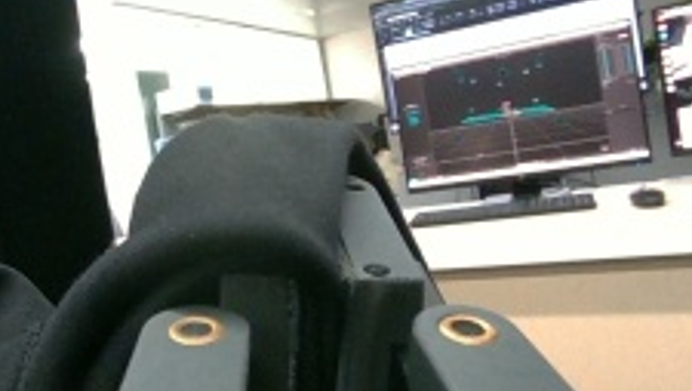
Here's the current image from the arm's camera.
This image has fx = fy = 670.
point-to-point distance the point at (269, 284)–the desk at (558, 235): 1.53 m.
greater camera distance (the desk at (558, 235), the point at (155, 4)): The point at (155, 4).
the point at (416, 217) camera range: 1.89 m.
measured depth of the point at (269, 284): 0.09 m.
